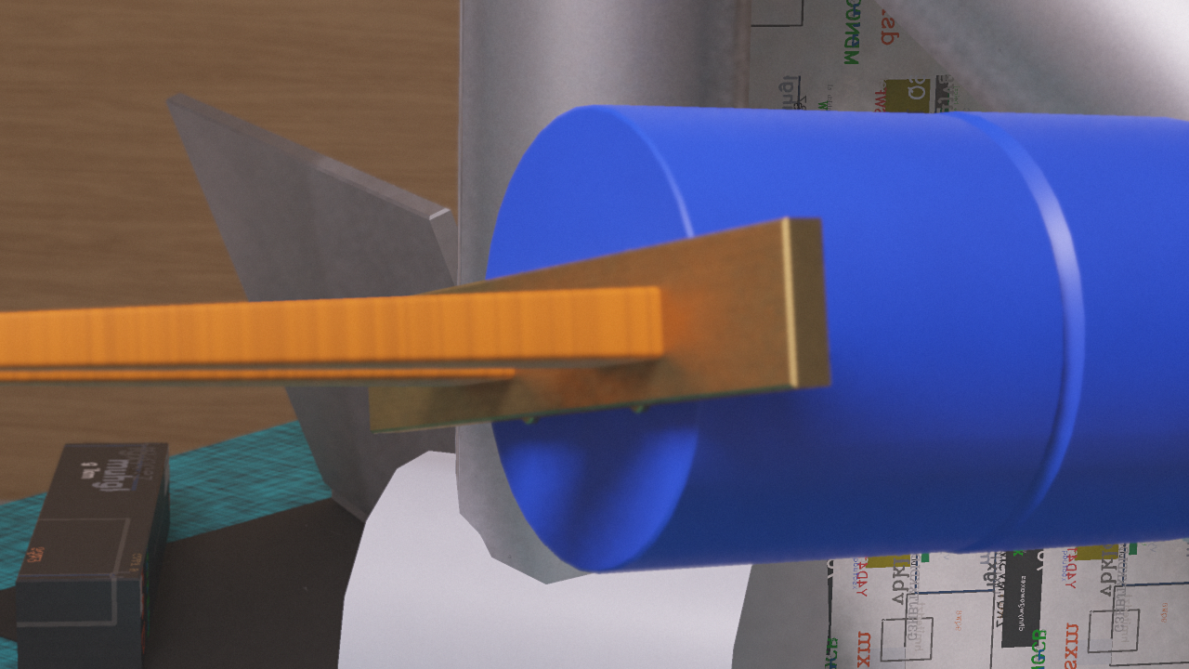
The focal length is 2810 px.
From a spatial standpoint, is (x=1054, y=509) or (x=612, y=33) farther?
(x=612, y=33)

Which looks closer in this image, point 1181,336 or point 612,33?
point 1181,336

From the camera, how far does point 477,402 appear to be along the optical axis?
17.00 inches

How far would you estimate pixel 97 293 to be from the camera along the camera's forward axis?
4300mm

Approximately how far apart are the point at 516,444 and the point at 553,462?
1.2 cm

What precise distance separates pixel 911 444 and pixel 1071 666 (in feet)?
1.227

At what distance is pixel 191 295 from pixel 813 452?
3936mm

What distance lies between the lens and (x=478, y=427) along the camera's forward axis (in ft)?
2.148

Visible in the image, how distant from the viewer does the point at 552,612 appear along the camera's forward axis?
645 mm

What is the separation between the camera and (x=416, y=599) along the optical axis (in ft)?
2.150

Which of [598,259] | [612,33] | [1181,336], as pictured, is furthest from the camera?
[612,33]

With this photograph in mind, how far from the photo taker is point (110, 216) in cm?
427.1

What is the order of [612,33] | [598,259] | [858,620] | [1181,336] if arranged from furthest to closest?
[858,620] > [612,33] > [1181,336] > [598,259]

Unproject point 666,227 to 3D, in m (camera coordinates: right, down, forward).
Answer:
(0.010, -0.015, 0.392)

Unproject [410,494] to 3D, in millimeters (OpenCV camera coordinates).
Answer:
(-44, 38, 674)

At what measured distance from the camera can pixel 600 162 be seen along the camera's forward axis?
0.408 meters

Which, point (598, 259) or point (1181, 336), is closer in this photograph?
point (598, 259)

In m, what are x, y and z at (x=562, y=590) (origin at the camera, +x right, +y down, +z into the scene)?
(-0.007, 0.059, 0.647)

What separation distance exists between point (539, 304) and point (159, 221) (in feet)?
12.939

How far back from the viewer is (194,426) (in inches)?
170.19

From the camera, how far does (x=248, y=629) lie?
1066 mm

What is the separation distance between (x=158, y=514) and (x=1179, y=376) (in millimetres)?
743

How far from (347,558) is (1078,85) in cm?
68.3
